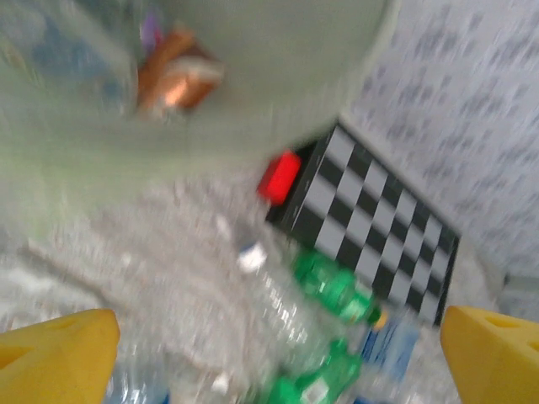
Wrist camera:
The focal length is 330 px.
The checkerboard at column 349, row 208 lies at roughly 0.462 m from the camera.
The estimated width of the green bottle at column 324, row 281 is 0.056 m.
The red block at column 283, row 168 lies at a distance from the green bottle at column 324, row 281 of about 0.150 m.
The width across the red block at column 283, row 168 works out to 0.039 m.
